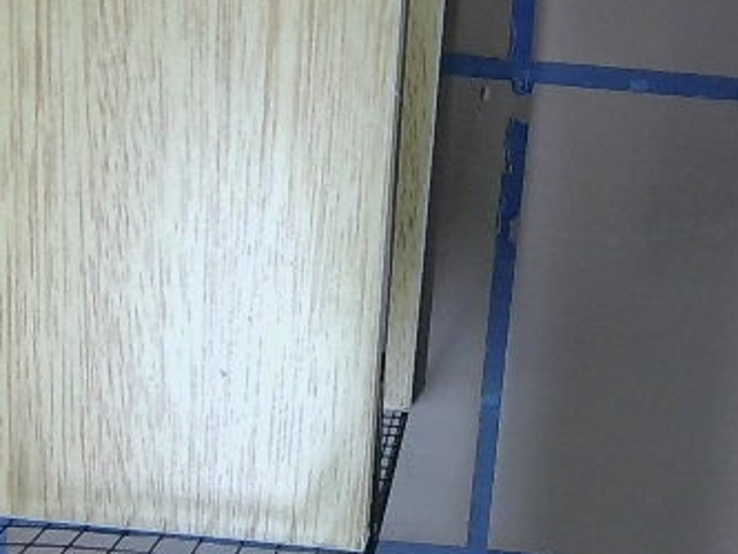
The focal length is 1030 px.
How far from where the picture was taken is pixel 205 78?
1.059ft

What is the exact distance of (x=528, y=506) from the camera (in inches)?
19.76

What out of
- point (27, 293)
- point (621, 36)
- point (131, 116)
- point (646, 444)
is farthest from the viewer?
point (646, 444)

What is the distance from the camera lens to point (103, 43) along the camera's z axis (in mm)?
320

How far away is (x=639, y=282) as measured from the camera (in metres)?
0.473

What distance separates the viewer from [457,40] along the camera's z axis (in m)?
0.461

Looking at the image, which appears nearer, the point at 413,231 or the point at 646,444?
the point at 413,231

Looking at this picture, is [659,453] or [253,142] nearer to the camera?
[253,142]

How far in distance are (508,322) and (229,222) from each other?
7.44 inches

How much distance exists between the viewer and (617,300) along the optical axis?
476 millimetres

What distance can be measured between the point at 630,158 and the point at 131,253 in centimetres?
23.8

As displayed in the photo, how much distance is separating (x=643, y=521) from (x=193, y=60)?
0.319 m

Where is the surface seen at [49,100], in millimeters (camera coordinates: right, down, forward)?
(-97, -54, 329)

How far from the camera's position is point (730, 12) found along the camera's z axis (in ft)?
1.459

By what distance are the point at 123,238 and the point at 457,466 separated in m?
0.233

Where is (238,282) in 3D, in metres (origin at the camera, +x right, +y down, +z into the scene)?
(-0.043, 0.002, 0.343)

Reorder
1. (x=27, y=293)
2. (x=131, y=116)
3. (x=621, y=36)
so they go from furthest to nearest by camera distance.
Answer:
1. (x=621, y=36)
2. (x=27, y=293)
3. (x=131, y=116)

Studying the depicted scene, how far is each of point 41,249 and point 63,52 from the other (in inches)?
2.48

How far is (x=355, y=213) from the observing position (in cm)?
35.5

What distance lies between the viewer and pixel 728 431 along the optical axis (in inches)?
18.97

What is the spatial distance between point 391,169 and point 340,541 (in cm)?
14.3

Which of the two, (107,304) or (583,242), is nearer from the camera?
(107,304)

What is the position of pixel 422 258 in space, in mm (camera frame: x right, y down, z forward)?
(24, -8, 460)
